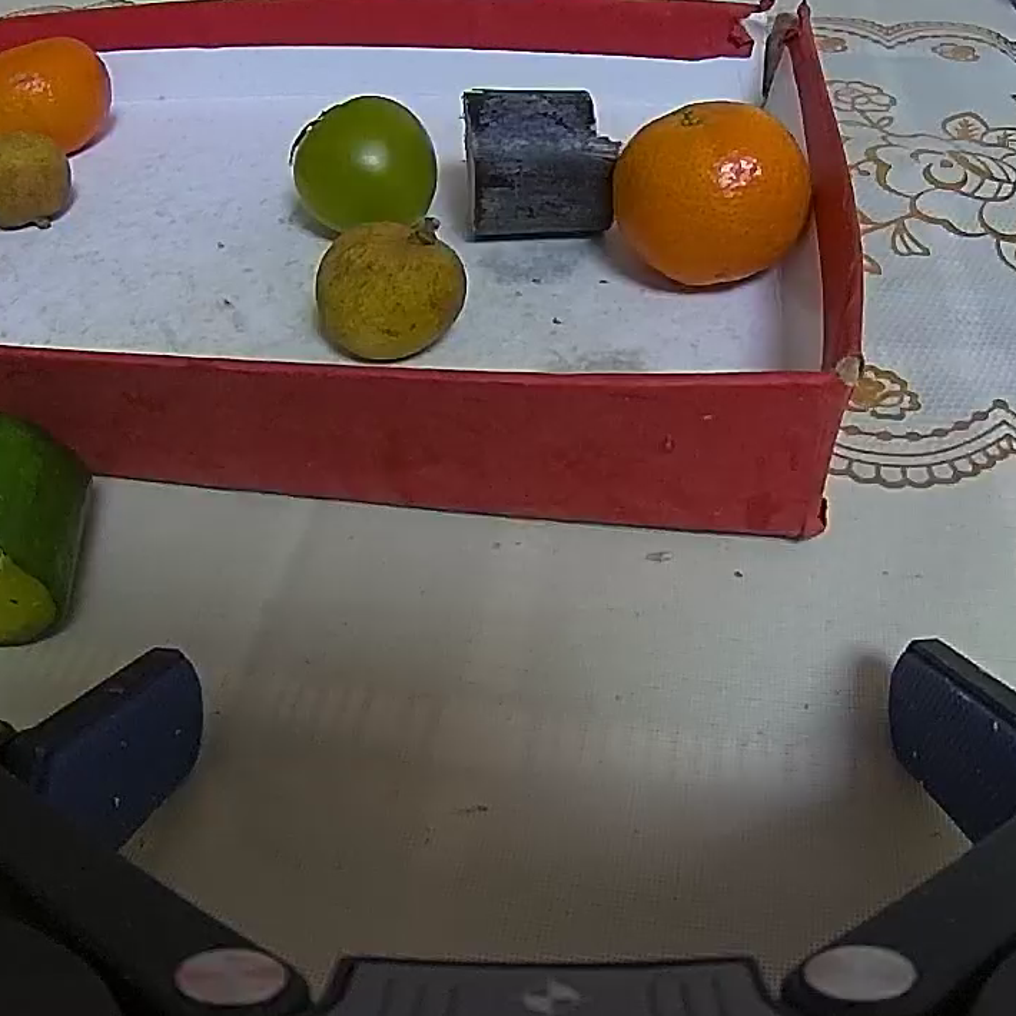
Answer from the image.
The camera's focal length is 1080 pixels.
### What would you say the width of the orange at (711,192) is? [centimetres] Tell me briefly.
Looks like 4.4 cm.

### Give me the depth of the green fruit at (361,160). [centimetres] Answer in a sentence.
That's 24.8 cm.

